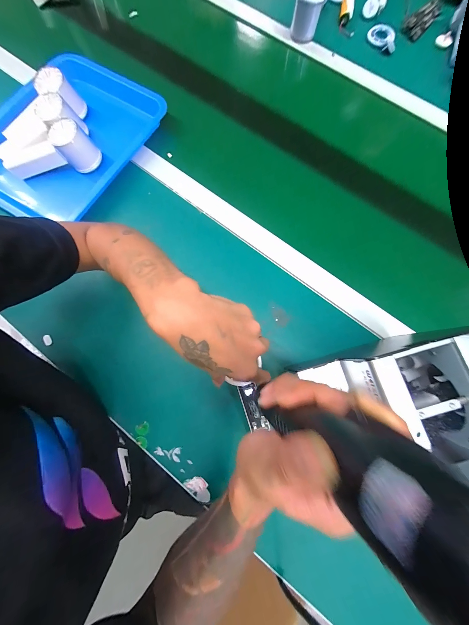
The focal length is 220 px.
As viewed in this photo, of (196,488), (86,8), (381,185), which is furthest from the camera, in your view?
(86,8)

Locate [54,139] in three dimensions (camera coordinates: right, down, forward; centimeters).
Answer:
(-30.4, -29.4, 37.5)

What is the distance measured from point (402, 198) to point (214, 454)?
57.0 cm

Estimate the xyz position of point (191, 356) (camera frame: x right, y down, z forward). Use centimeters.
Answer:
(-3.8, 3.8, 20.0)

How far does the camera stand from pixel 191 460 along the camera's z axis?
12.65 inches

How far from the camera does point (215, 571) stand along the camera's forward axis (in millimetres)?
199

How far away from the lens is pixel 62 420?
10.56 inches

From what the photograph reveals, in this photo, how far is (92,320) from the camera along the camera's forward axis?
1.244ft

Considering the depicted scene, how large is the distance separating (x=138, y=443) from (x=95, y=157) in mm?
495

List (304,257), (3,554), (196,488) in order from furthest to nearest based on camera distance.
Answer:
(304,257), (196,488), (3,554)

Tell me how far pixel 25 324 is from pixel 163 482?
1.240ft

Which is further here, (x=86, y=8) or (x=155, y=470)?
(x=86, y=8)

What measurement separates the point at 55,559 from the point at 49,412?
0.13 meters

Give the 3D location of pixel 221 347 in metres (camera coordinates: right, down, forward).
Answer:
(-0.011, 0.031, 0.201)

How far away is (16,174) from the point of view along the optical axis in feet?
1.32

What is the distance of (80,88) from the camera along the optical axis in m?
0.47

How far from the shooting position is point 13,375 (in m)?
0.23

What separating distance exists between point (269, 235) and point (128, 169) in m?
0.30

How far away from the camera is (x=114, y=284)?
392 millimetres

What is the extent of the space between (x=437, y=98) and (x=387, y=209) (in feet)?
1.00

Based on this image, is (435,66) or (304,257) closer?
(304,257)

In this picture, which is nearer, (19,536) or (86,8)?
(19,536)

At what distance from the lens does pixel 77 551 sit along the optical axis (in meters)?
0.21
